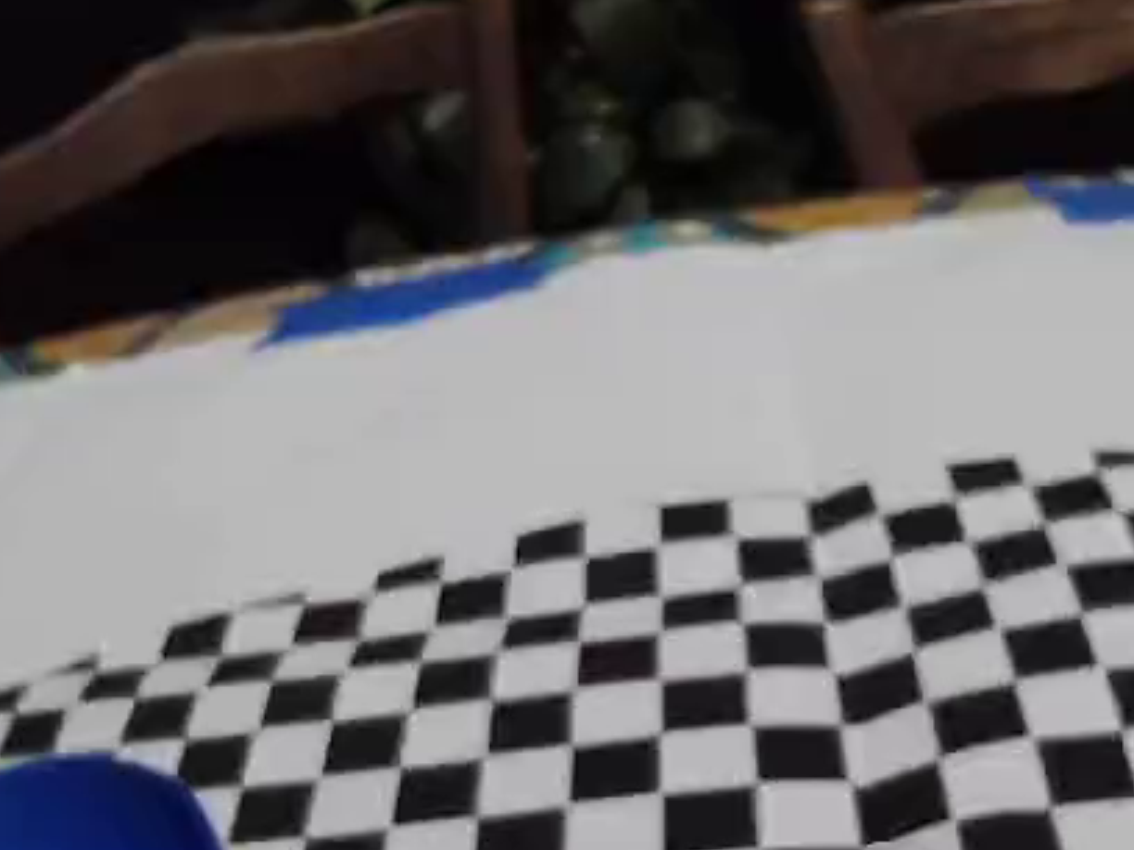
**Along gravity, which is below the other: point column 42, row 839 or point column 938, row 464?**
Point column 938, row 464.

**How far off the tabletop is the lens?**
22.0 centimeters.

